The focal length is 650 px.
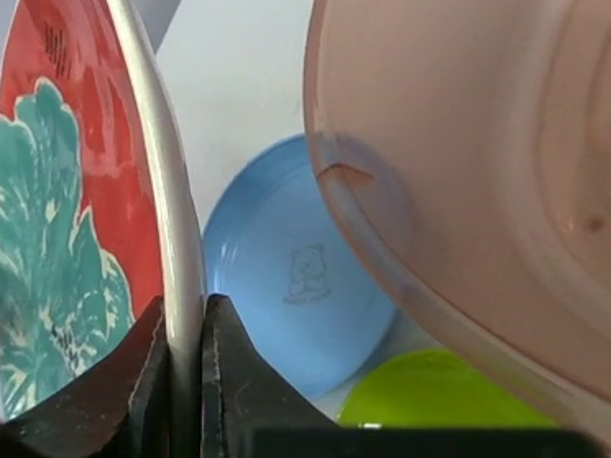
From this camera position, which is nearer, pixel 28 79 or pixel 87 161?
pixel 87 161

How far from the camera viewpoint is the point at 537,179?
385 millimetres

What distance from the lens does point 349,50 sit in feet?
1.021

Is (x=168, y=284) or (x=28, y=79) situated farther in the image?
(x=28, y=79)

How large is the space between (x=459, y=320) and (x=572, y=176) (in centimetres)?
19.0

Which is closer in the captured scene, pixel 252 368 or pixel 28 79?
pixel 252 368

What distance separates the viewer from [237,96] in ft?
1.962

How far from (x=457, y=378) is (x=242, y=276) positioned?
0.660 feet

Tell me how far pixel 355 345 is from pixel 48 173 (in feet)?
0.834

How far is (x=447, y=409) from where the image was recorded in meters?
0.377

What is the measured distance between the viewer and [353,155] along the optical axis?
284 mm

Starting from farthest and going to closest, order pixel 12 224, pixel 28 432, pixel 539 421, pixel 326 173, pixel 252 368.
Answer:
pixel 539 421 > pixel 326 173 > pixel 12 224 > pixel 252 368 > pixel 28 432

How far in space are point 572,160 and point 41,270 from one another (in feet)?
0.950

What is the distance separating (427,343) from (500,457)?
14.75 inches

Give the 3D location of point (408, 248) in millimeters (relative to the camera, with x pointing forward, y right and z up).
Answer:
(264, 40, -8)

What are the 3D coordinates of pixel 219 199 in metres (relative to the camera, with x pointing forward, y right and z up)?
(0.529, -0.072, 0.024)

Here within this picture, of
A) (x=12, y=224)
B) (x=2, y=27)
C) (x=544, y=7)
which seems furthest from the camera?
(x=2, y=27)

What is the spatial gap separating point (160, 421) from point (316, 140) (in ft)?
0.644

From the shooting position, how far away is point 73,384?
89 mm

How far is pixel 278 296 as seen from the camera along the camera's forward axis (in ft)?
1.599

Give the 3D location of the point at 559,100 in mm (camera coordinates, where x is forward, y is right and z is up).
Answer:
(392, 144, 74)

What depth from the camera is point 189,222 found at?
130mm

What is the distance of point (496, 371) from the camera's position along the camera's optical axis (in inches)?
8.25
